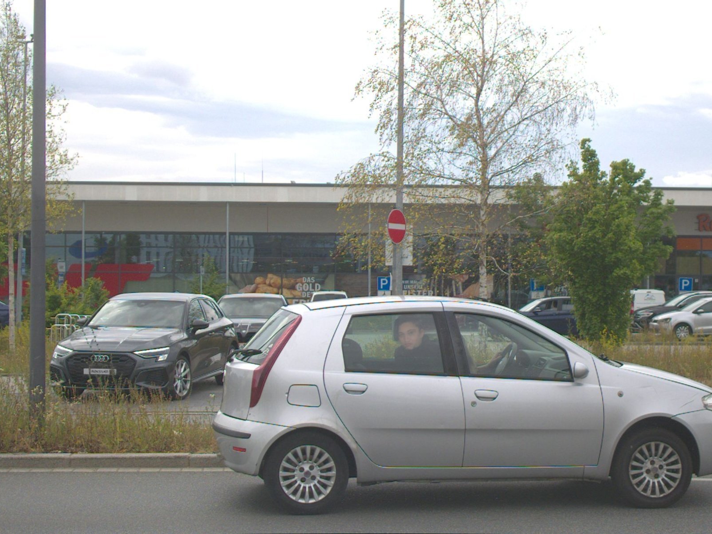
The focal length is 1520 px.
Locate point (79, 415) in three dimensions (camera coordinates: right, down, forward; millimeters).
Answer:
(-2439, 1303, 13450)

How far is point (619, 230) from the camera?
106ft

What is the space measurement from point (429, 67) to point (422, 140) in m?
1.83

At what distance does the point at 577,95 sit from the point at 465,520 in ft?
59.4

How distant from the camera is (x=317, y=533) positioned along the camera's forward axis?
9.90m

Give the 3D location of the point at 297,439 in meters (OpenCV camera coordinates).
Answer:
(-0.39, 1.15, 10.24)

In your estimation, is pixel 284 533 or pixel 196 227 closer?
pixel 284 533

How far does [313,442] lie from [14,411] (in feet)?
12.3

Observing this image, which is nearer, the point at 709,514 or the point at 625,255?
the point at 709,514

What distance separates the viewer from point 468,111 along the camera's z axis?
2830cm

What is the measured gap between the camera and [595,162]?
107 feet

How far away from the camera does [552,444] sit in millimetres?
10490

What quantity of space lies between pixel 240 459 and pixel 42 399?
4304 mm

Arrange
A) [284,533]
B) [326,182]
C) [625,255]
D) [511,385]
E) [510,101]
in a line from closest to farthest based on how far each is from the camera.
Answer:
[284,533] → [511,385] → [510,101] → [625,255] → [326,182]

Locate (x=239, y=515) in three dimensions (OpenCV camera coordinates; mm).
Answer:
(-784, 1670, 10299)

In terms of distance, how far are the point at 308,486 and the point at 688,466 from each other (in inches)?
108

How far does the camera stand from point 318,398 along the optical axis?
10.3 m

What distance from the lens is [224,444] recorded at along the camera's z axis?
10185 millimetres

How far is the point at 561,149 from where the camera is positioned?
86.9ft

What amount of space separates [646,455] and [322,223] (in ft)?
205

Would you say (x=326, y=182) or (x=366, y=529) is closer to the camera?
(x=366, y=529)

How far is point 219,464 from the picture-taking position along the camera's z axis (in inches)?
400

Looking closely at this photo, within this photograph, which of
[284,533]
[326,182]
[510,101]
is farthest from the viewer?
[326,182]
